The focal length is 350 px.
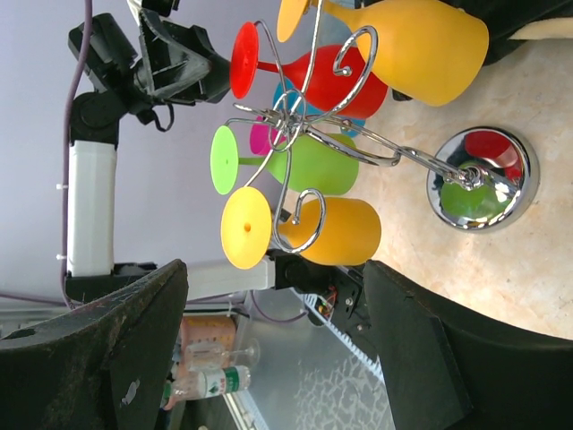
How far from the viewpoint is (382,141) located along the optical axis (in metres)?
0.384

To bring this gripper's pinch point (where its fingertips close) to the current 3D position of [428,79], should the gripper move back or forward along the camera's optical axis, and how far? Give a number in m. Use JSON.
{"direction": "forward", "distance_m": 0.159}

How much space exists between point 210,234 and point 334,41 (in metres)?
0.535

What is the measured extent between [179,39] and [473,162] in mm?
413

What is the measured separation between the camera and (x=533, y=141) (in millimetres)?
428

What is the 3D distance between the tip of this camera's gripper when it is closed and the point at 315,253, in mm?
228

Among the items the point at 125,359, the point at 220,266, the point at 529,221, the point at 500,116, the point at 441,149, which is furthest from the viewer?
the point at 220,266

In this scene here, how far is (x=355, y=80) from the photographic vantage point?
398 mm

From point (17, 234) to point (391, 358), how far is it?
82.8 centimetres

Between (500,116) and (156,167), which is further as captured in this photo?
(156,167)

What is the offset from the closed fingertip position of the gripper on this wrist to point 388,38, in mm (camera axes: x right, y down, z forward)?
(88, -169, 140)

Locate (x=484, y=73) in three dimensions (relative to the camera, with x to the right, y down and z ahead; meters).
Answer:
(0.279, -0.202, 0.488)

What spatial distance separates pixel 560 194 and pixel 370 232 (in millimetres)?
226

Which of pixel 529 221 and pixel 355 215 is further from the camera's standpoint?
pixel 529 221

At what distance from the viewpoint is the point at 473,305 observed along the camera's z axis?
1.545 ft

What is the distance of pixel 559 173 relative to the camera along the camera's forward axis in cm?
40.3

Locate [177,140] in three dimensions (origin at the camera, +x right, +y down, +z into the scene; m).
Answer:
(-0.244, -0.175, 0.788)

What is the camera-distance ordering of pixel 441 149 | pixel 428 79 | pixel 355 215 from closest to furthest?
pixel 428 79 → pixel 355 215 → pixel 441 149

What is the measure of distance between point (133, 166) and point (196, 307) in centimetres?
41.8

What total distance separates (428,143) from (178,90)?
0.383 m

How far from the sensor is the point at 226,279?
0.569 meters

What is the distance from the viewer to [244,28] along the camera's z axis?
1.170ft

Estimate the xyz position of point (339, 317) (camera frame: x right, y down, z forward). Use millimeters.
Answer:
(103, 191, 674)

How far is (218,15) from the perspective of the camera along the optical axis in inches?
29.01

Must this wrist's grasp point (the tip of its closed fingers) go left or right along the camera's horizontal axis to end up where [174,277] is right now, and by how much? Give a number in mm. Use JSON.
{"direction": "left", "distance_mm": 37}

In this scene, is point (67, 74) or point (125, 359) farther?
point (67, 74)

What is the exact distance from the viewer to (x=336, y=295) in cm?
68.4
